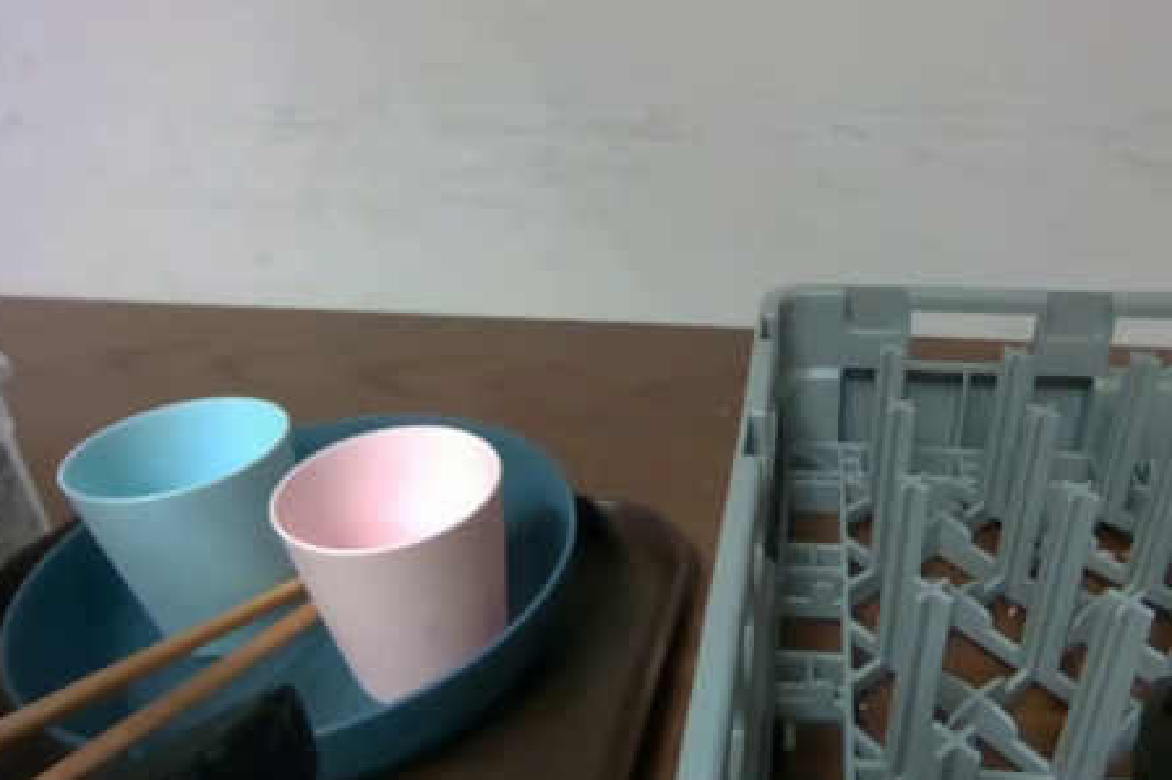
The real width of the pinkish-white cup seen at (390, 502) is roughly 66 millimetres.
